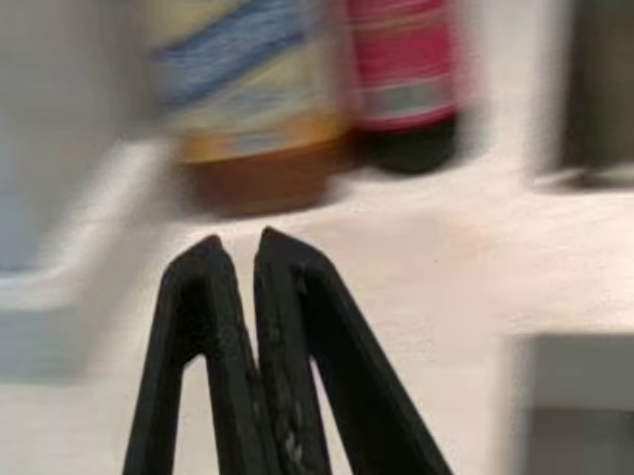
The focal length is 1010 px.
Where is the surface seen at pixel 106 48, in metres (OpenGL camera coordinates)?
(-0.097, 0.085, -0.458)

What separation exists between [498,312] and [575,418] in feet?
0.192

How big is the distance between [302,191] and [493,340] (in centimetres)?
13.6

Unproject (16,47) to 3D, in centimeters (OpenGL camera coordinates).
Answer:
(-11.6, 7.3, -38.5)

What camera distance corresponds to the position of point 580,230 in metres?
0.433

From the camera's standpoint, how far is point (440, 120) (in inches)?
18.89

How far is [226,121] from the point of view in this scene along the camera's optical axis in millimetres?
464

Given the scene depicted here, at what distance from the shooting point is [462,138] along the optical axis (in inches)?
19.37

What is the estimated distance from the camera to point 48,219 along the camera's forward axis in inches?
16.03

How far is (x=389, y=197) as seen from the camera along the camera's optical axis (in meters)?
0.483

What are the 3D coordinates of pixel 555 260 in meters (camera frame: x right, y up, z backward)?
(0.094, -0.010, -0.420)

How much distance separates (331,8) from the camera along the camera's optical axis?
46.6 centimetres

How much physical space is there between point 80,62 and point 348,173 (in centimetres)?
14.6

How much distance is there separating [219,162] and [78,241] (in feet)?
0.289

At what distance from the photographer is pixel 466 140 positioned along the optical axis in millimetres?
496

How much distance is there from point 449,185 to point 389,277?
73 millimetres

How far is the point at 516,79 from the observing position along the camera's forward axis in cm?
55.6

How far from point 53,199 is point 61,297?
0.155 ft
